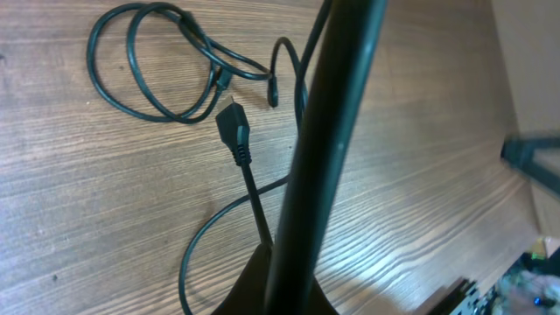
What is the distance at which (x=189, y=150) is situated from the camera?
287 millimetres

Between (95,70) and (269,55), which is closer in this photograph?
(95,70)

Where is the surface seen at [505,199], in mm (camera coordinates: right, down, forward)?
(515, 95, 644)

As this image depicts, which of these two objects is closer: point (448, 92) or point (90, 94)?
point (90, 94)

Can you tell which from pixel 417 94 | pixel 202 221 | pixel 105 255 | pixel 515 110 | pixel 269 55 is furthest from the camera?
pixel 515 110

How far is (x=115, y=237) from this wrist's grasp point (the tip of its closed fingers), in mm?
212

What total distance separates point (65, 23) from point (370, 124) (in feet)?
1.25

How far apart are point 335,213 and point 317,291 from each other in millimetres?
325

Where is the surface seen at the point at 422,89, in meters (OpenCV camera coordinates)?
(0.258, -0.126, 0.515)

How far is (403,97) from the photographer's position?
0.48 meters

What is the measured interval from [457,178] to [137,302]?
56.3cm

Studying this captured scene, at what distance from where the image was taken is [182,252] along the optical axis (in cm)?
27.4

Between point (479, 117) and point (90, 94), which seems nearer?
point (90, 94)

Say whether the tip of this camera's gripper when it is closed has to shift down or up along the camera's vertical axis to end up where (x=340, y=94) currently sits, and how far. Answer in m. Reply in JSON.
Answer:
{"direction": "up", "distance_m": 0.045}

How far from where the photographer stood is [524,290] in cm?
203.1

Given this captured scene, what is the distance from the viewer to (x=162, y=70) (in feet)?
0.93

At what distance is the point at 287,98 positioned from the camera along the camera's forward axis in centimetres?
35.7

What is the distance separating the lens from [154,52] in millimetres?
280

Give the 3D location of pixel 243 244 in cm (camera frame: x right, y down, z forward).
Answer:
(-4.0, 9.3, 30.8)

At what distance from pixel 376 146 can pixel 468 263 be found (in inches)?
12.78

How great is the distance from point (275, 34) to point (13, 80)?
0.26m

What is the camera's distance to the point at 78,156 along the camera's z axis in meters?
0.24

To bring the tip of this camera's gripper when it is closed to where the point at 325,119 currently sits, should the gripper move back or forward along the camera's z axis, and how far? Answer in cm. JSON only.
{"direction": "back", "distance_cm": 4.5}

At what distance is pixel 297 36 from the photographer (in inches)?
14.81

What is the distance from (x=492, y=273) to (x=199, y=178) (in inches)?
25.04

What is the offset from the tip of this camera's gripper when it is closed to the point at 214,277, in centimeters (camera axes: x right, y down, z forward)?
(-6.6, 8.8, 19.3)

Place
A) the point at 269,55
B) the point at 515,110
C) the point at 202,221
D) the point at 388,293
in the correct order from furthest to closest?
1. the point at 515,110
2. the point at 388,293
3. the point at 269,55
4. the point at 202,221
